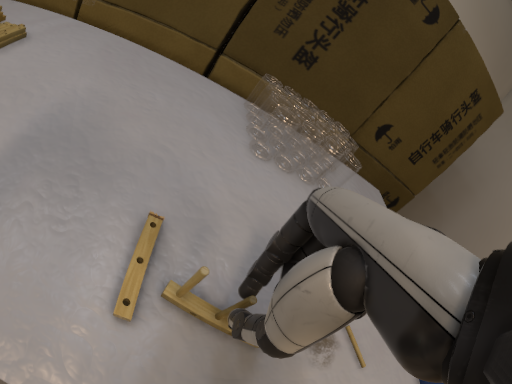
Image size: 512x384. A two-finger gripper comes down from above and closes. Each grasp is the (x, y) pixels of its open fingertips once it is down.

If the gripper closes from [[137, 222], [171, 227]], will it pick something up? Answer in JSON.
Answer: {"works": false, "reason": "off_balance"}

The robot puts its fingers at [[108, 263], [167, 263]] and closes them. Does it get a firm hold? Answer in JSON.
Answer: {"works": true}

